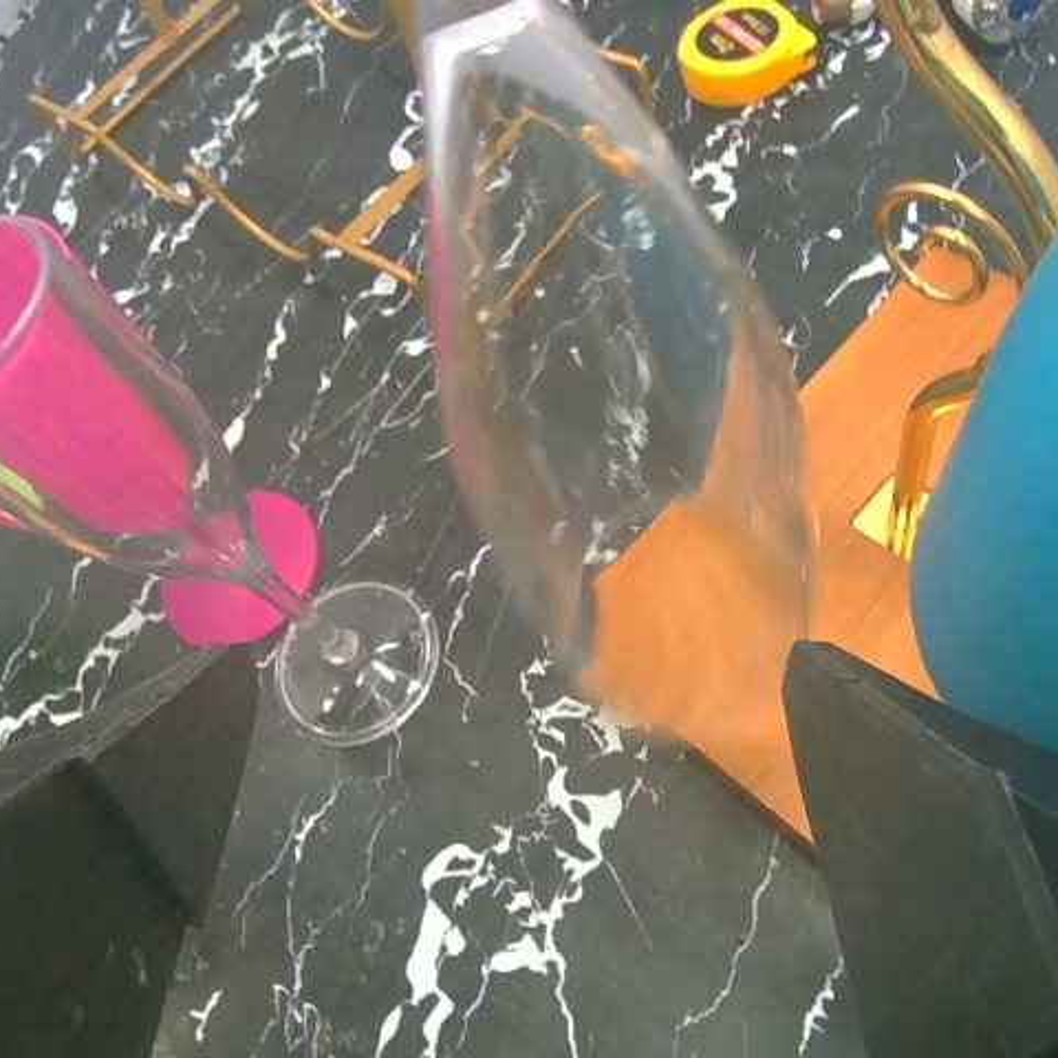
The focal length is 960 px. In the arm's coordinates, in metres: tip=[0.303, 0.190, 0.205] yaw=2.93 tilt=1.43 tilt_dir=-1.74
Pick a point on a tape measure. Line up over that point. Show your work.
Tape measure: at (752, 71)
Spot straight below the gripper: (684, 894)
Error right in the image: about 0.073 m
Error up in the image: about 0.357 m
Image right, in the arm's axes = (cos(yaw), sin(yaw)) = (cos(2.93), sin(2.93)) = (-0.978, 0.210)
Image up, in the arm's axes = (-sin(yaw), cos(yaw)) = (-0.210, -0.978)
Move = error right * image right + error up * image up = 0.073 * (-0.978, 0.210) + 0.357 * (-0.210, -0.978) = (-0.146, -0.334) m
New position = tip + move = (0.303, 0.190) + (-0.146, -0.334) = (0.157, -0.144) m
Length of the move = sqrt((-0.146)^2 + (-0.334)^2) = 0.365 m
Lined up to begin with (within 0.02 m)? 0.365 >= 0.02, so no
